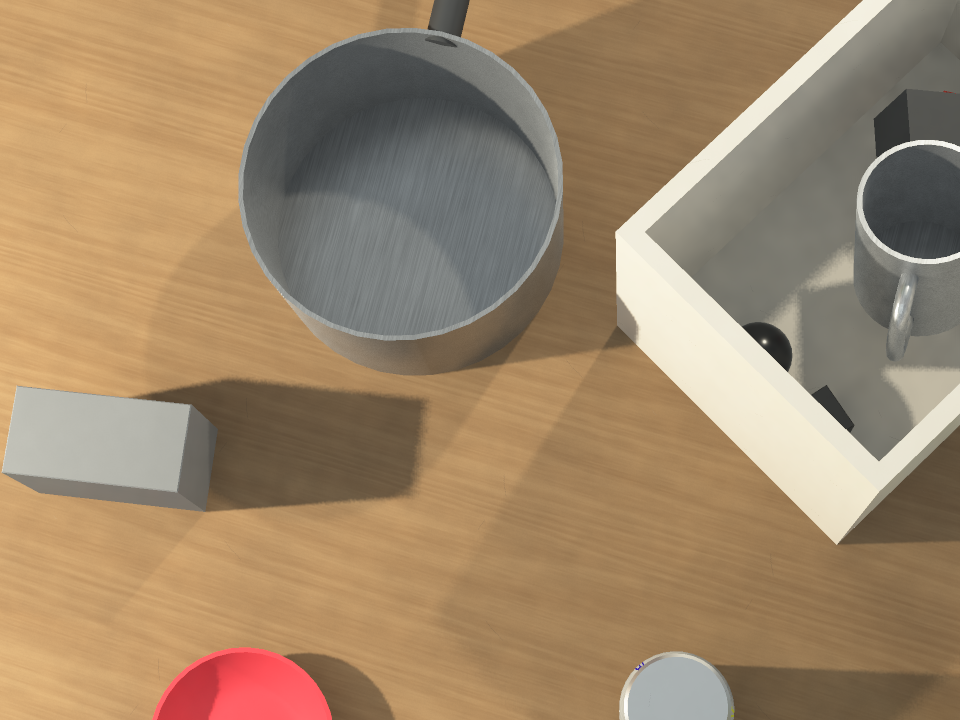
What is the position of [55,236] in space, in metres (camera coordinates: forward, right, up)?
(1.364, -0.287, 0.083)

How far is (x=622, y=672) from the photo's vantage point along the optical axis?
1.27m

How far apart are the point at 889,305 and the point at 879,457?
0.15 m

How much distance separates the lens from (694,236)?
122.4 cm

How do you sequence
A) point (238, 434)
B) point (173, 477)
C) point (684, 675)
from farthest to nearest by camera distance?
point (238, 434) → point (173, 477) → point (684, 675)

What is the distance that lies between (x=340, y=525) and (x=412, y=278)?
6.69 inches

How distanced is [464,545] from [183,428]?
19.7 cm

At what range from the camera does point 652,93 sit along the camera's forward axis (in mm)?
1356

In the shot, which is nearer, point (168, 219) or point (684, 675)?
point (684, 675)

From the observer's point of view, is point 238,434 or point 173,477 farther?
point 238,434

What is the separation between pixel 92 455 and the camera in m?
1.24

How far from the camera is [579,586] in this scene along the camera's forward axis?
1.29 metres

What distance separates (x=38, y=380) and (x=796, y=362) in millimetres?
500

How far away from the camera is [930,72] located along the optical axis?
134.3 cm

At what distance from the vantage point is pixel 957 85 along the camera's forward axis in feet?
4.39

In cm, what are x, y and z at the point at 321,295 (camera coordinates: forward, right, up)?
(133.7, -10.5, 4.3)

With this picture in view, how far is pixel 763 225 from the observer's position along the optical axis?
1328 millimetres
